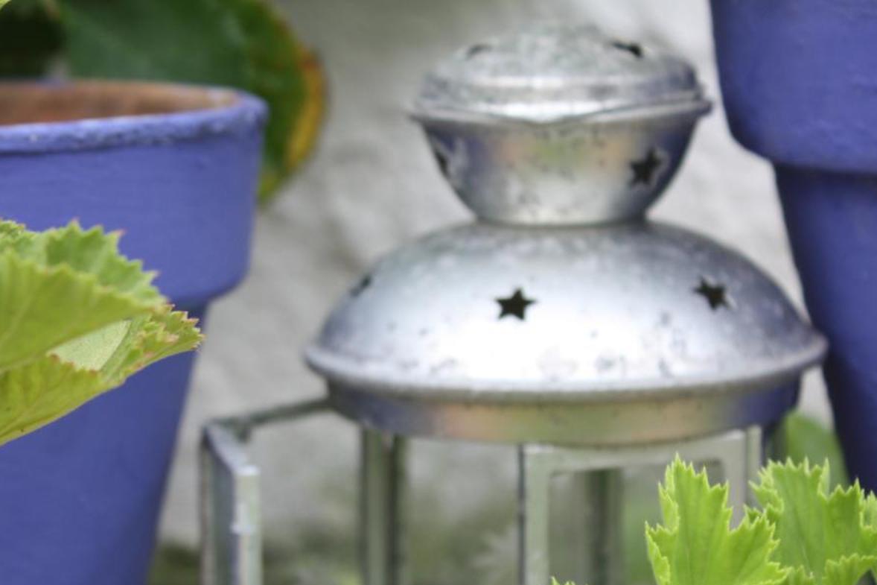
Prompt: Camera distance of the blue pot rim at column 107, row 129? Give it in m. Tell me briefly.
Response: The blue pot rim at column 107, row 129 sits about 0.652 m away.

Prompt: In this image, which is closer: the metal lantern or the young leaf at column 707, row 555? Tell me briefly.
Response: It looks like the young leaf is nearer.

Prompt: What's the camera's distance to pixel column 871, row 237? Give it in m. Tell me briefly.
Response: Its depth is about 0.678 m.

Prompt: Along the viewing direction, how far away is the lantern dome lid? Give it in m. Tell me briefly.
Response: Maybe 0.663 m.

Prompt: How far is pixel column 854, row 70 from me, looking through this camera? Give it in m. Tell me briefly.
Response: About 0.658 m from the camera.

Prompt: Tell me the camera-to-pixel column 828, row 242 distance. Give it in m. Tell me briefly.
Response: It's 0.694 m away.

